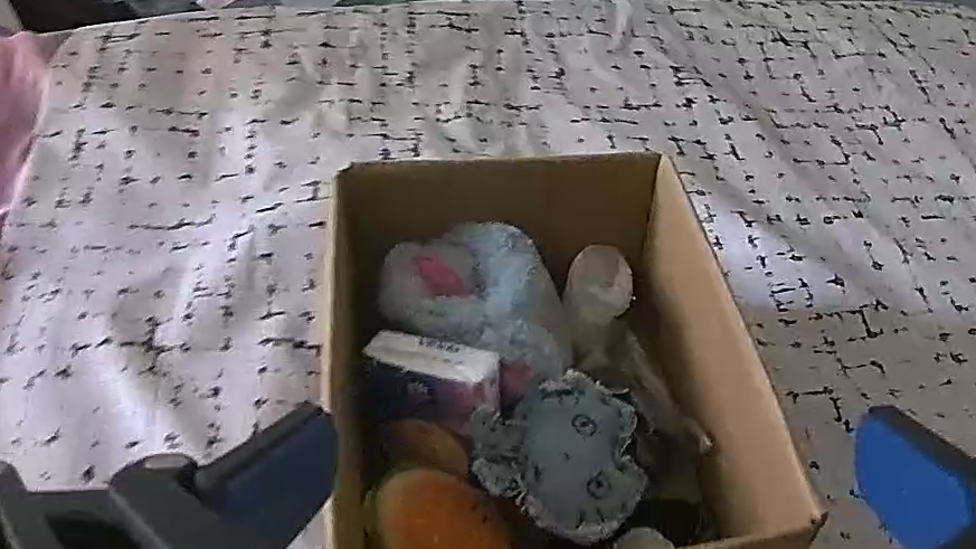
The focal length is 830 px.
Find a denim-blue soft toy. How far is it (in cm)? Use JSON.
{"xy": [572, 455], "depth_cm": 31.0}
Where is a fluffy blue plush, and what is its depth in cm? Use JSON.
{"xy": [466, 287], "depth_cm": 35.8}
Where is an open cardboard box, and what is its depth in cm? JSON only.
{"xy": [712, 332], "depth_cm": 34.5}
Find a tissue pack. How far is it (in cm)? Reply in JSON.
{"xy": [433, 377], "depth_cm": 30.6}
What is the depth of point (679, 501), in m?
0.32
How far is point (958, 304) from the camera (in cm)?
50.1
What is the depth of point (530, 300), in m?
0.35
